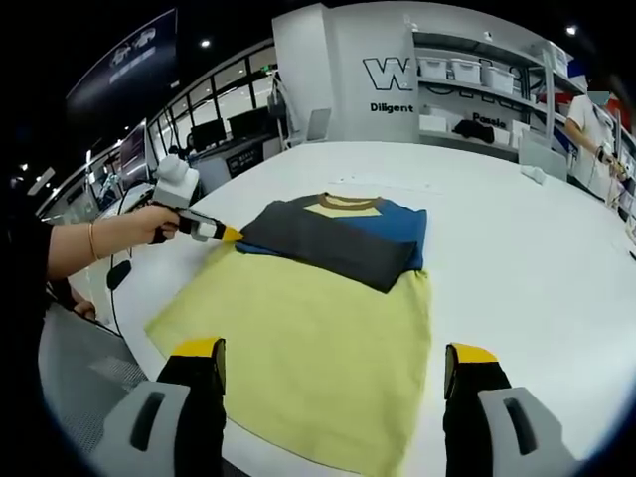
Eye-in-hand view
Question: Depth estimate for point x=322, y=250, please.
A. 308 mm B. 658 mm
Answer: A

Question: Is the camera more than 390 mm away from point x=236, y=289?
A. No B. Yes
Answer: A

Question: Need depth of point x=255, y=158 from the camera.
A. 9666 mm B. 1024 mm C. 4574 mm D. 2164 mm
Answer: D

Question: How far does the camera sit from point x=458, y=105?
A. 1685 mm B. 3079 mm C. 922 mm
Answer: A

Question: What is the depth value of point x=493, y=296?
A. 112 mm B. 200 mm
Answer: B

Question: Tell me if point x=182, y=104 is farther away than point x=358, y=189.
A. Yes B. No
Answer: A

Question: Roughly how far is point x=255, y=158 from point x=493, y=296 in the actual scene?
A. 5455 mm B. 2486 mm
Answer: B

